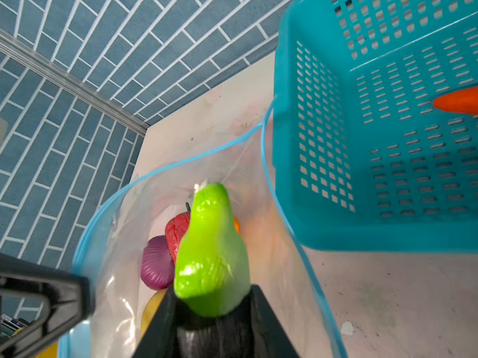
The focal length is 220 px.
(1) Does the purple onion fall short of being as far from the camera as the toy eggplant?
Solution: No.
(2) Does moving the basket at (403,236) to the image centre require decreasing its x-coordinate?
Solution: Yes.
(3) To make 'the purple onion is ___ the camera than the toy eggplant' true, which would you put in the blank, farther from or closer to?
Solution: Farther from.
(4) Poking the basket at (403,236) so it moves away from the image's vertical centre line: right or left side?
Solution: Left.
